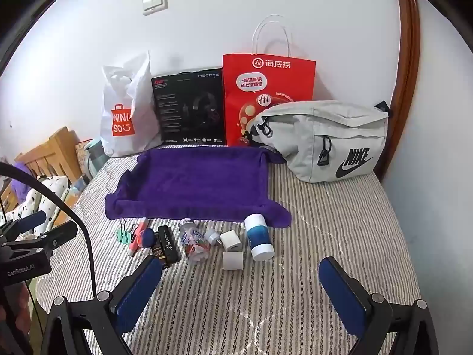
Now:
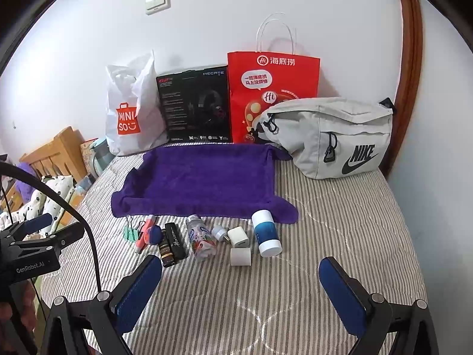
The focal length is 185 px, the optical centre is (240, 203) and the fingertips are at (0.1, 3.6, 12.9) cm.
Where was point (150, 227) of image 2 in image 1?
[143, 230]
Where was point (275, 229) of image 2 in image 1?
[267, 233]
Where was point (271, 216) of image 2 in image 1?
[263, 220]
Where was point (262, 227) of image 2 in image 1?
[254, 231]
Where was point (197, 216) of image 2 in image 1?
[190, 219]
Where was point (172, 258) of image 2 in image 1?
[165, 261]
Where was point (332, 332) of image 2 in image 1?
[324, 336]
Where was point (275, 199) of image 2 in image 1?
[269, 203]
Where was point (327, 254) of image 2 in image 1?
[320, 258]
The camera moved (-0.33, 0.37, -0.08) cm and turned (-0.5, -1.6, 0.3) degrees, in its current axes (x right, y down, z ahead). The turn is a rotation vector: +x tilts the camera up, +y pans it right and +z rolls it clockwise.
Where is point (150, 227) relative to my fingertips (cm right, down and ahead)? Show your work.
In image 1: (143, 230)
Lens distortion: too large to triangulate
Depth by eye ≈ 31.7 cm
Right of the camera ≈ -17.0 cm
Down from the camera ≈ 4.5 cm
Offset = (right, down, depth) − fingertips = (-17.0, 4.5, 31.7) − (0.1, 3.6, 12.9) = (-17.1, 0.9, 18.8) cm
If I closed now, would that point be between the fingertips? no
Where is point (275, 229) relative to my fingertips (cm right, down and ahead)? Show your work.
In image 1: (267, 233)
Lens distortion: small
With the camera's turn undone = (267, 233) rotated by (0.5, 1.6, -0.3) degrees = (272, 231)
Shift in x = 272 − 275 = -3 px, too small to triangulate
Depth by eye ≈ 29.9 cm
Right of the camera = (x − centre x) × depth / focal length = (275 − 240) × 29.9 / 185 = 5.7 cm
Down from the camera = (y − centre y) × depth / focal length = (229 − 203) × 29.9 / 185 = 4.2 cm
Offset = (right, down, depth) − fingertips = (5.7, 4.2, 29.9) − (0.1, 3.6, 12.9) = (5.6, 0.6, 17.0) cm
If I closed now, would that point be between the fingertips? no
